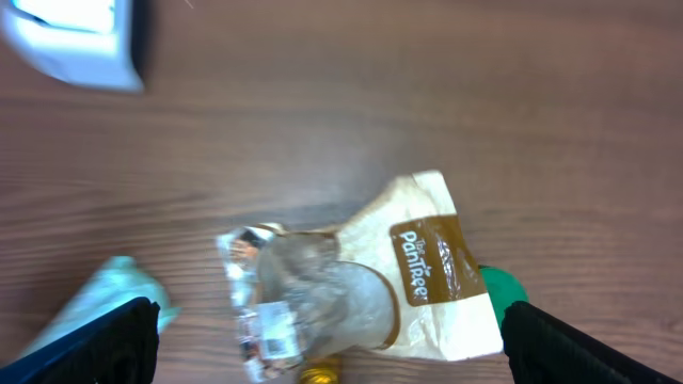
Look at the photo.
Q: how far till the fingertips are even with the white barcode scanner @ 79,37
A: 9.9 in.
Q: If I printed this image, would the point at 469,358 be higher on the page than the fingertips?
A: No.
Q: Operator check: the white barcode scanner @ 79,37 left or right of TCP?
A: Left.
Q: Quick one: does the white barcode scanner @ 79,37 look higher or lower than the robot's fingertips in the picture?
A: Higher.
